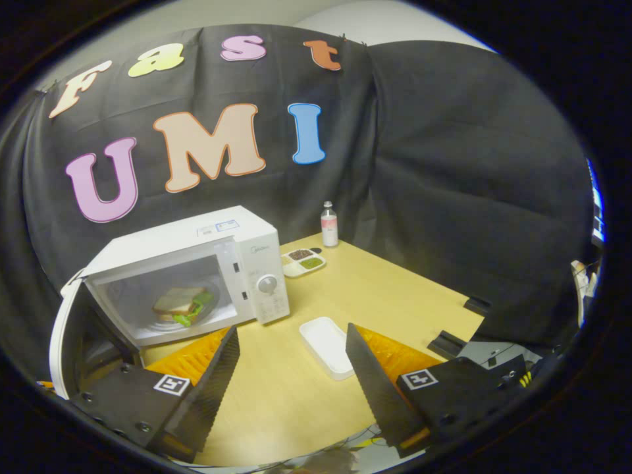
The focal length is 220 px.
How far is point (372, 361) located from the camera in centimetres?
8.7

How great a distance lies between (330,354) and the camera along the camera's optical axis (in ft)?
1.104

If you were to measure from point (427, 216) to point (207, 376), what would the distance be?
39.20 inches

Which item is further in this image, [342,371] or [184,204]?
[184,204]

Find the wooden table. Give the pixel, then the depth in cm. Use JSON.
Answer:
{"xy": [393, 296], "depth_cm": 50.9}

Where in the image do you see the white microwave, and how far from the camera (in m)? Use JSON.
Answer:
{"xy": [235, 240], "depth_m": 0.346}

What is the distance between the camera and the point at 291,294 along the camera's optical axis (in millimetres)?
550

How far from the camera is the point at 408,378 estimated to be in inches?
2.54

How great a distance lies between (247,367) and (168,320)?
0.227 metres

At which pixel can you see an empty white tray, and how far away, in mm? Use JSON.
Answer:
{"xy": [327, 345], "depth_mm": 359}

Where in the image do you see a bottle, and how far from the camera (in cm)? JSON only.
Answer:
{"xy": [329, 225], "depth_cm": 76.5}

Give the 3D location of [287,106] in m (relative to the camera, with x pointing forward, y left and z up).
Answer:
(0.647, 0.086, 0.554)

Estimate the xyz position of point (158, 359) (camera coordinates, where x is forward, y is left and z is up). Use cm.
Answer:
(29.5, 34.2, -31.6)

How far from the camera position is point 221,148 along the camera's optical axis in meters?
0.586

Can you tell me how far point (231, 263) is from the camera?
14.60 inches

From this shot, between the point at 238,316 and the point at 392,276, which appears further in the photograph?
the point at 392,276

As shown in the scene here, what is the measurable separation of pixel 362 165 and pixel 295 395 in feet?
3.277

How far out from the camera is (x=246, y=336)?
1.319 ft

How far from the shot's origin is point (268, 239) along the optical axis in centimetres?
37.0

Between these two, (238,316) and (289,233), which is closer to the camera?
(238,316)

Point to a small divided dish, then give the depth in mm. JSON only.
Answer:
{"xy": [303, 261], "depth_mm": 698}

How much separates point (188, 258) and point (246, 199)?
0.432 meters
